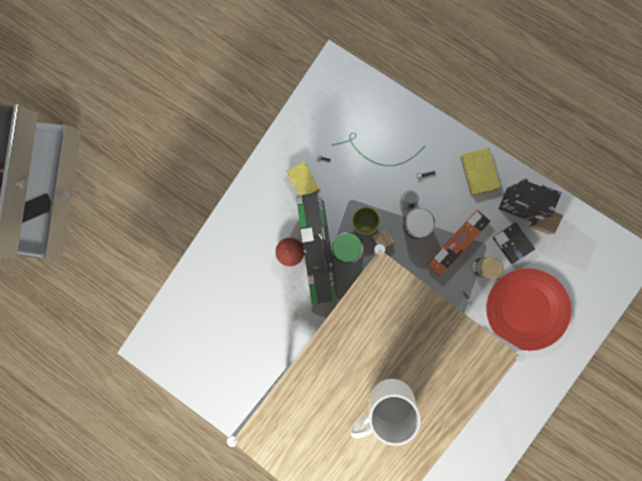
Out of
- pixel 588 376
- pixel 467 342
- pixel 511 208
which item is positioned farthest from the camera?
pixel 588 376

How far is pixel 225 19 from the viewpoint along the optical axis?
2193 mm

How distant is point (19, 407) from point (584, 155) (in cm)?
255.1

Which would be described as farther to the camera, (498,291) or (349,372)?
(498,291)

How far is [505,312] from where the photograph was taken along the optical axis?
1368mm

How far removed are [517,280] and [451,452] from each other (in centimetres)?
48.7

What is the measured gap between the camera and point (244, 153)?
2165 mm

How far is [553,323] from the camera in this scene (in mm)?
1350

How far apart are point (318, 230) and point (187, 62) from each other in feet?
4.409

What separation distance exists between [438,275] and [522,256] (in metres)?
0.217

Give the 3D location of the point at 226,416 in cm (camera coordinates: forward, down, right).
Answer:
(143.8, 48.7, -26.2)

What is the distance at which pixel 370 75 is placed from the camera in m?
1.429

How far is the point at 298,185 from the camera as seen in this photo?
1.400m

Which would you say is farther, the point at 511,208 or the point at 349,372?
the point at 511,208

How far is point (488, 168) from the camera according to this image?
53.21 inches

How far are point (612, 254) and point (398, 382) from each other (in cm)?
84.5

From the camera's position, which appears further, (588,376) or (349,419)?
(588,376)

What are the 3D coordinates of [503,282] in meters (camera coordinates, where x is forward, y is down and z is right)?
(1.359, 0.109, 0.476)

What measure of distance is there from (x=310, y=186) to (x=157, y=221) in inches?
40.78

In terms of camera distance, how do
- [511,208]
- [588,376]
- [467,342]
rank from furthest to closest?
1. [588,376]
2. [511,208]
3. [467,342]

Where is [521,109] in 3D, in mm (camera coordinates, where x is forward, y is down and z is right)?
(2057, -518, 792)

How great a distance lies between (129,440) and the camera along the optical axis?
2.173 m

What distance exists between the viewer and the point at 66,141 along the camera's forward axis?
200.2cm
